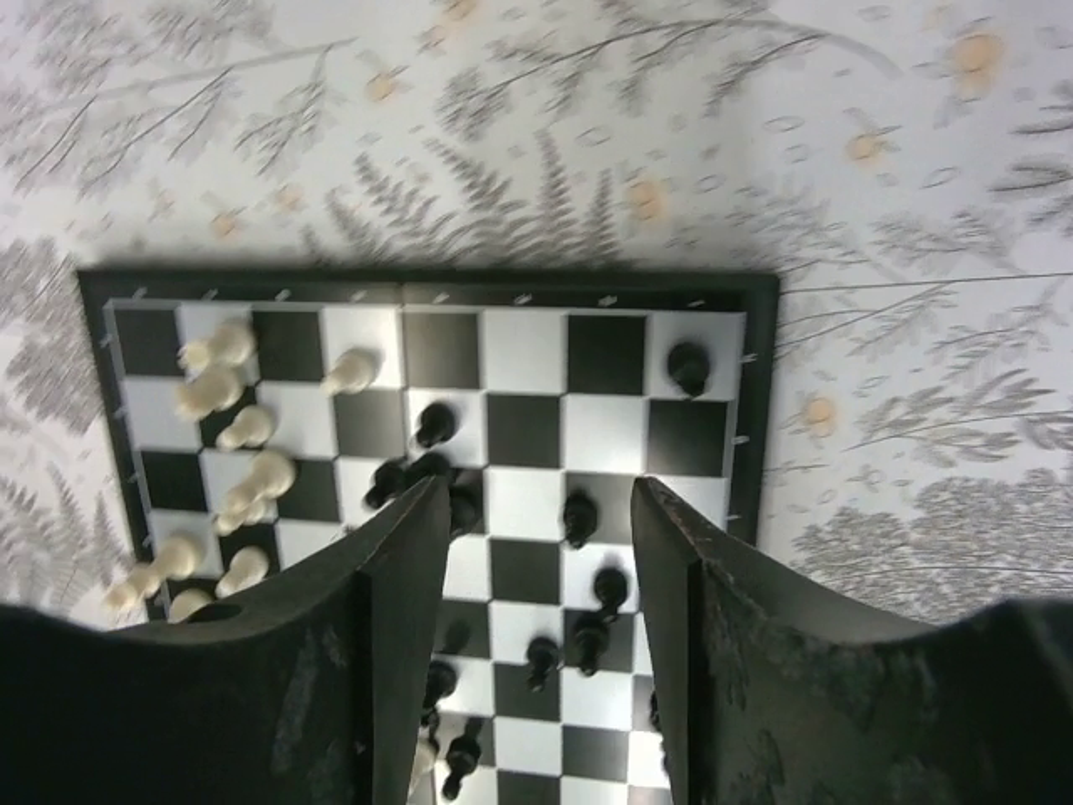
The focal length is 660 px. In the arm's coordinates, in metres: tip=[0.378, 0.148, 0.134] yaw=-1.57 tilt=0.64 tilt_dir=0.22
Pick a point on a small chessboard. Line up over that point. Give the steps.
Small chessboard: at (549, 361)
Spot straight below the gripper: (584, 390)
Error right in the image ≈ -0.014 m
Error up in the image ≈ 0.011 m
Image right, in the arm's axes = (cos(yaw), sin(yaw)) = (cos(-1.57), sin(-1.57)) = (0.001, -1.000)
Image up, in the arm's axes = (-sin(yaw), cos(yaw)) = (1.000, 0.001)
Move = error right × image right + error up × image up = -0.014 × (0.001, -1.000) + 0.011 × (1.000, 0.001) = (0.011, 0.014) m
Goal = tip + move = (0.378, 0.148) + (0.011, 0.014) = (0.389, 0.162) m
Length of the move = √(0.011² + 0.014²) = 0.018 m
Lined up before moving (within 0.02 m)? 0.018 < 0.02, so yes
